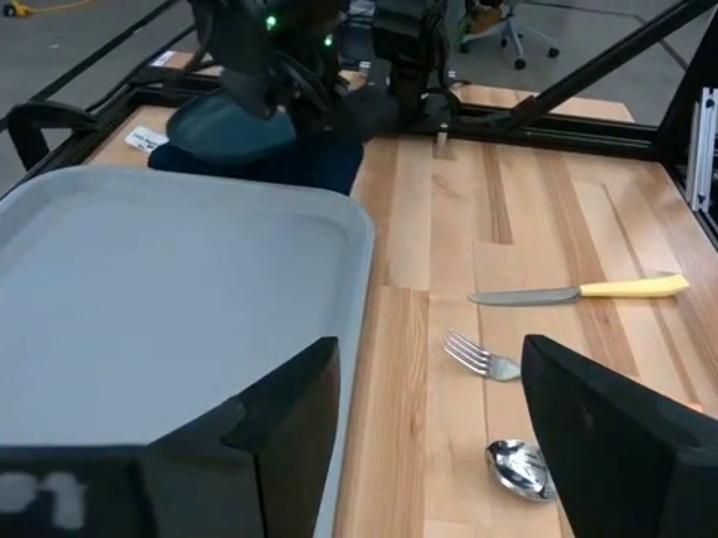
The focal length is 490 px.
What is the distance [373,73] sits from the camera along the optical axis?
2.377ft

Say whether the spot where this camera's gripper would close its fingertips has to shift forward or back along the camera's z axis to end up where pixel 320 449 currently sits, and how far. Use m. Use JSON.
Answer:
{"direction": "back", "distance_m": 0.023}

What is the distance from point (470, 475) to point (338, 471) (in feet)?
0.301

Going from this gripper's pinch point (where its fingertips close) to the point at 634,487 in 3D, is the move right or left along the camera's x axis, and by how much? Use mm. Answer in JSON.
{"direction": "right", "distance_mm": 20}

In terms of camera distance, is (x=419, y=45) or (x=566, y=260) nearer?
(x=566, y=260)

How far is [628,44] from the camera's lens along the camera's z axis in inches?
21.70

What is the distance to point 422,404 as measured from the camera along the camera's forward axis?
1.191 ft

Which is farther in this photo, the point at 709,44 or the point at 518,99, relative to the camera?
the point at 518,99

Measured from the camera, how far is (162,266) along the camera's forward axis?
0.456 m

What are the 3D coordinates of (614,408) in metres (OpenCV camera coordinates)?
(0.037, 0.020, 0.068)

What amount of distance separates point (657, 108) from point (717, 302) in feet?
8.296

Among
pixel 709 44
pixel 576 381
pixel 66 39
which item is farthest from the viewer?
pixel 66 39

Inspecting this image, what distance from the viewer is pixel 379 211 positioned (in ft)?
1.754

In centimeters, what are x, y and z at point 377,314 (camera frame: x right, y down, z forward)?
(1.7, 4.0, 42.7)

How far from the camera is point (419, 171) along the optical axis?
0.597 metres

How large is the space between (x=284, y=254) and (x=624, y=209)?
1.314ft

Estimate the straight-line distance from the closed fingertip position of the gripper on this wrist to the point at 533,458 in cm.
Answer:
25.5

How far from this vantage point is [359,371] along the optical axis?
38.3 cm

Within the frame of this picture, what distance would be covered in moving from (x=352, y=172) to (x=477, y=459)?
1.205 ft

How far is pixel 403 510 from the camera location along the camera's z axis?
30.8cm

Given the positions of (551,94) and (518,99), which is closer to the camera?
(551,94)

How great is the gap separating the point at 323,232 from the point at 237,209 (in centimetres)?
9.8

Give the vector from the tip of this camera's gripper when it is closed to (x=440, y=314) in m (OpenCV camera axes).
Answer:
(0.055, 0.021, 0.321)

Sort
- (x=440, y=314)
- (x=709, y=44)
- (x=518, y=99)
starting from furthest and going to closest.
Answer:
(x=518, y=99), (x=709, y=44), (x=440, y=314)

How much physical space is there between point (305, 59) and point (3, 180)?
6.959ft

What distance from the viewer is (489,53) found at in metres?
2.963

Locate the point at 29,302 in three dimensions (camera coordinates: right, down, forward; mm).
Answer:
(-274, 28, 420)
